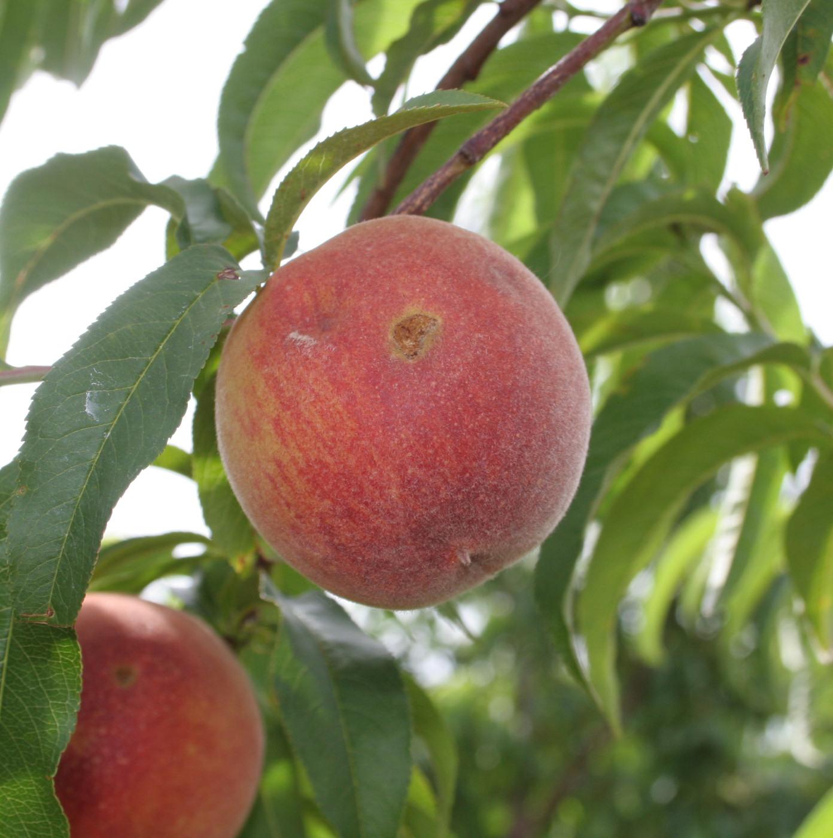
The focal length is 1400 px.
Input: How far is the ripe peach at pixel (404, 410) from where the picture was taken? Give it in inches. Reply in plain English.
Output: 9.7 inches from the camera.
Input: Would the ripe peach at pixel (404, 410) make it through a 2 inches-wide passage?
Output: nope
